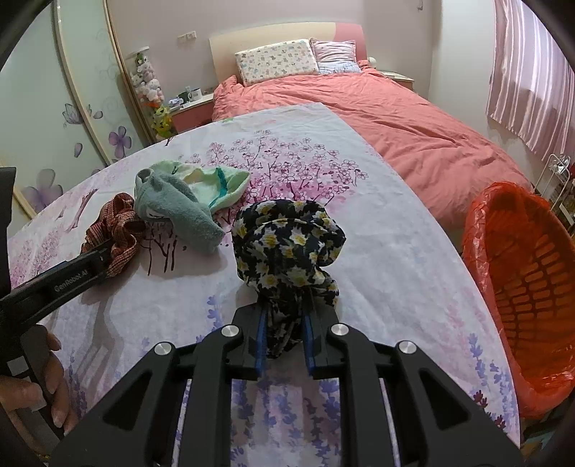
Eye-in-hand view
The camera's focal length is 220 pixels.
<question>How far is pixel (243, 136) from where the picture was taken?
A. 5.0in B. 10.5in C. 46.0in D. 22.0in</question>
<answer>B</answer>
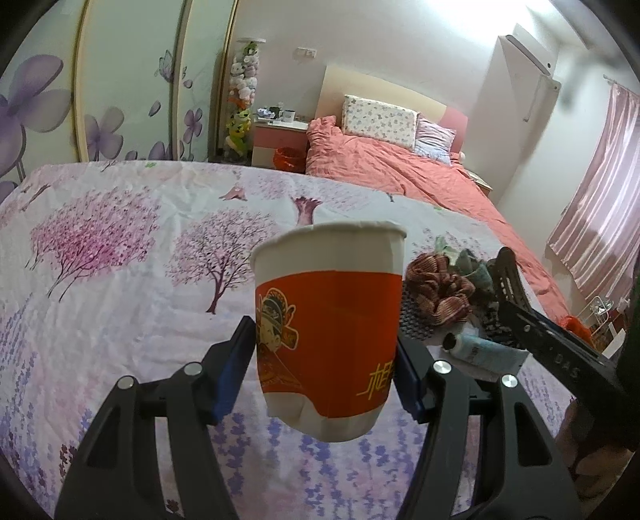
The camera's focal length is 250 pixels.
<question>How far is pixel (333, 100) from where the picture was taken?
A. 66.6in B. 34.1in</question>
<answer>A</answer>
